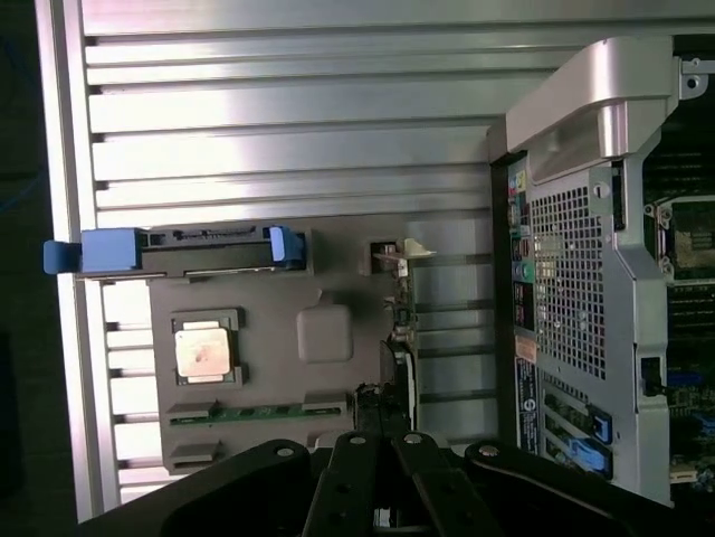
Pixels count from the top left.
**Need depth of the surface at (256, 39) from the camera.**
14.3 inches

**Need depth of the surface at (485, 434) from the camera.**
15.2 inches

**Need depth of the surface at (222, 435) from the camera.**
14.6 inches

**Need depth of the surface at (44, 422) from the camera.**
46.6 inches

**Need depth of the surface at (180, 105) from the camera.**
14.4 inches

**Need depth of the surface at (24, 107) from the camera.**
44.8 inches

